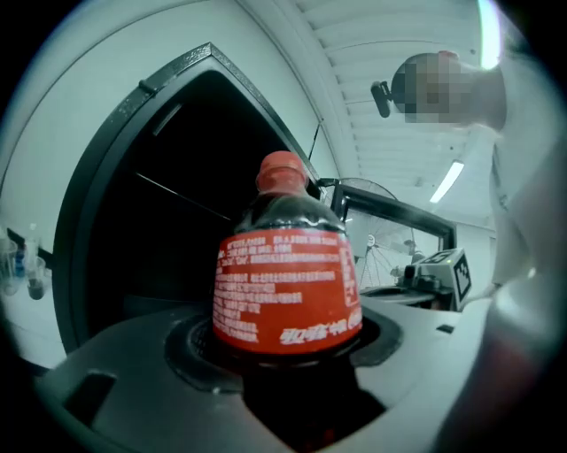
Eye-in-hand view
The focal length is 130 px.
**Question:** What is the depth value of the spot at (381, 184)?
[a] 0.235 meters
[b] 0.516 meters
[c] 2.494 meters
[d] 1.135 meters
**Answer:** [c]

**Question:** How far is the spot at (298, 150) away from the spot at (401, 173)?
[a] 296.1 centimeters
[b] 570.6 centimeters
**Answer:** [a]

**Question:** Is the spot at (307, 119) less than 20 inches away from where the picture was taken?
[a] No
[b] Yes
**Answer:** [a]

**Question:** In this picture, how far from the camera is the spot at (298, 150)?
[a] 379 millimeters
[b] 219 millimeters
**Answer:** [b]

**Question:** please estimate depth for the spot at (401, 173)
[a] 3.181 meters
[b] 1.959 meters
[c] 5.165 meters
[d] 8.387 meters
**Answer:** [b]

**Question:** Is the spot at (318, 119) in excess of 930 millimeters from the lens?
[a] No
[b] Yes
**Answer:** [b]

